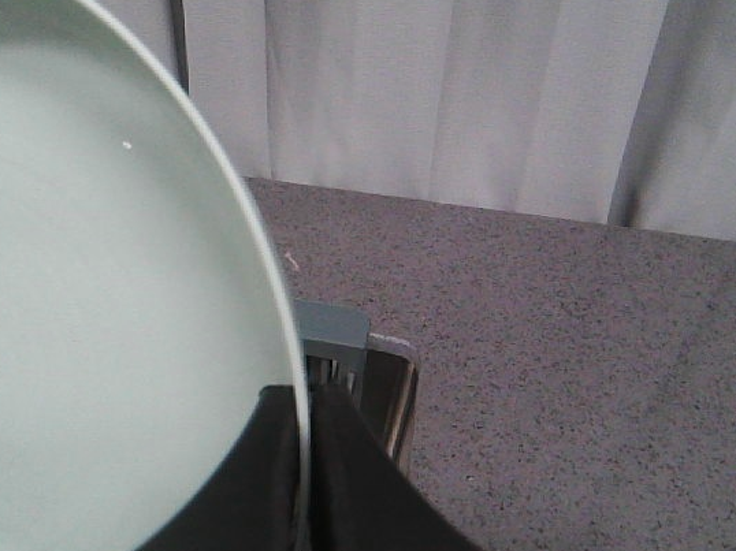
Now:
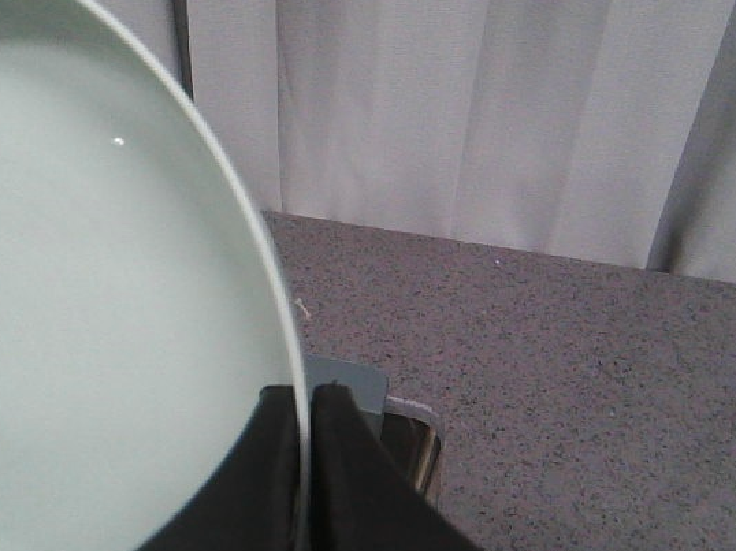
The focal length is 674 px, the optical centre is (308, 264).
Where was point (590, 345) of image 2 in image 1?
[554, 288]
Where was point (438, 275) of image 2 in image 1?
[416, 231]
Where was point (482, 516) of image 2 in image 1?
[454, 430]
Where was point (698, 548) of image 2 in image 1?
[646, 454]
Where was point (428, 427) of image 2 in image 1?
[407, 361]
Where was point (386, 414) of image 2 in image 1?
[369, 351]
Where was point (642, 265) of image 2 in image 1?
[603, 219]
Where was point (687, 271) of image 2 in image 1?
[644, 223]
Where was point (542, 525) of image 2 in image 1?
[507, 437]
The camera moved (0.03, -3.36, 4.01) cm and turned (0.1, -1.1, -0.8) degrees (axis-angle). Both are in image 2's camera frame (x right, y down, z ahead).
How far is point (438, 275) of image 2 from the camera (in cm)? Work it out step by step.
Match in image 1: (416, 231)
Lens distortion: small
With the camera's turn undone = (416, 231) rotated by (-0.1, 1.1, 0.8) degrees = (430, 234)
Disparity in y = 234 - 275 = -41 px
Pixels from centre = 234 - 264 = -30 px
Depth = (focal length × move down - pixels from centre × move ahead) / disparity = (674 × (-3.36) - (-30) × 4.01) / (-41) = (-2264.64 - (-120.3)) / (-41) = -2144.34 / (-41) = 52.3 cm
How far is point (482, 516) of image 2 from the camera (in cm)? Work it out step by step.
Match in image 1: (454, 430)
Lens distortion: small
With the camera's turn undone = (454, 430) rotated by (-0.1, 1.1, 0.8) degrees = (465, 434)
Disparity in y = 434 - 516 = -82 px
Pixels from centre = 434 - 264 = 170 px
Depth = (focal length × move down - pixels from centre × move ahead) / disparity = (674 × (-3.36) - 170 × 4.01) / (-82) = (-2264.64 - 681.7) / (-82) = -2946.34 / (-82) = 35.9 cm
